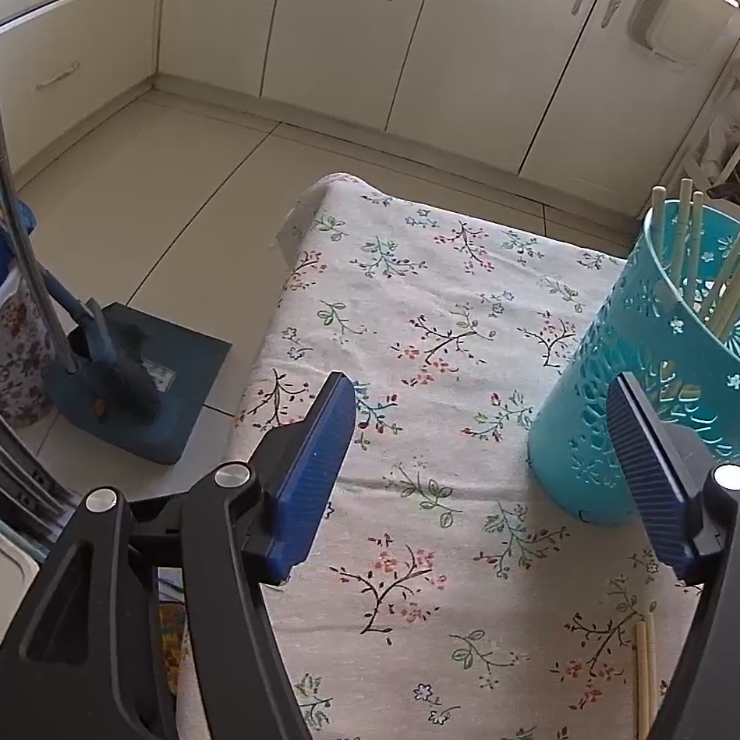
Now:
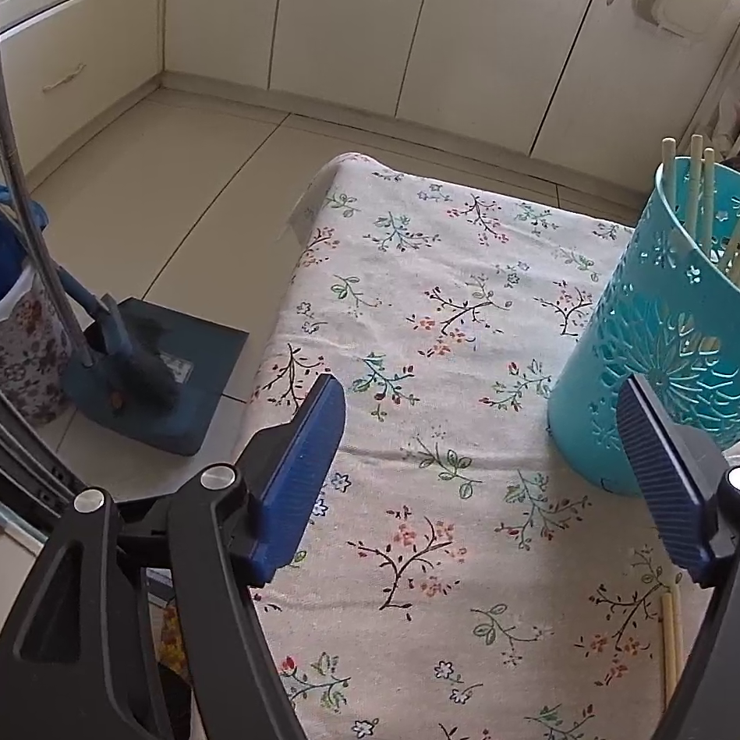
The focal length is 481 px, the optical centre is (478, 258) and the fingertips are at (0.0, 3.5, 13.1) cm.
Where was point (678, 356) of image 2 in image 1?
[659, 401]
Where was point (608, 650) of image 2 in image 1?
[583, 676]
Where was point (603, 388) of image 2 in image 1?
[584, 426]
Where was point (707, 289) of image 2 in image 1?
[689, 340]
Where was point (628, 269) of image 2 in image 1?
[612, 312]
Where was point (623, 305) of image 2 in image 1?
[606, 347]
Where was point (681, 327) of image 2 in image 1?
[662, 374]
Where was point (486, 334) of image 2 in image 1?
[470, 364]
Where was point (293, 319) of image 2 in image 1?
[279, 343]
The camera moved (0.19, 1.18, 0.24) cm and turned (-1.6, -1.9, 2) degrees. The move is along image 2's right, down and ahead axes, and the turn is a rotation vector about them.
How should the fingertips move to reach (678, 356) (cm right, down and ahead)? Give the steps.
In image 1: (659, 401)
Lens distortion: too large to triangulate
Depth by eye ≈ 17.7 cm
Right of the camera ≈ 8.0 cm
Down from the camera ≈ 3.9 cm
Offset = (right, down, depth) − fingertips = (8.0, 3.9, 17.7) − (0.0, 3.5, 13.1) = (8.0, 0.4, 4.6) cm
Between the fingers? no
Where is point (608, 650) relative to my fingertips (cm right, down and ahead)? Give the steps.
In image 1: (583, 676)
Lens distortion: too large to triangulate
Depth by eye ≈ 17.4 cm
Right of the camera ≈ 6.5 cm
Down from the camera ≈ 19.6 cm
Offset = (right, down, depth) − fingertips = (6.5, 19.6, 17.4) − (0.0, 3.5, 13.1) = (6.5, 16.1, 4.3) cm
Between the fingers? no
